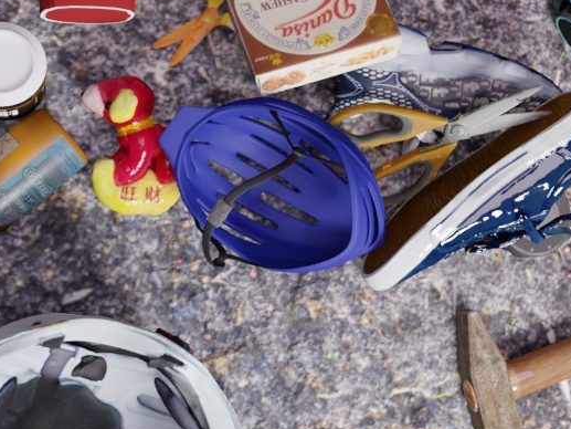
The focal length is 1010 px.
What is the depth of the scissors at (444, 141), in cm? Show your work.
Edge pixels: (378, 179), (529, 88)
Real size parallel to the image plane ≈ 17.8 cm
Size in the image = √((529 - 378)² + (179 - 88)²) = 176 px
Depth = focal length · real size / size in the image = 1010 · 17.8 / 176 = 102.1 cm
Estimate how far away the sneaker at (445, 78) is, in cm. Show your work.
Edge pixels: (338, 77), (561, 92)
Real size parallel to the image plane ≈ 23.7 cm
Size in the image = √((561 - 338)² + (92 - 77)²) = 224 px
Depth = focal length · real size / size in the image = 1010 · 23.7 / 224 = 106.9 cm
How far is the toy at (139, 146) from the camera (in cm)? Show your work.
Edge pixels: (110, 78), (141, 214)
Real size parallel to the image plane ≈ 13.3 cm
Size in the image = √((141 - 110)² + (214 - 78)²) = 139 px
Depth = focal length · real size / size in the image = 1010 · 13.3 / 139 = 96.6 cm
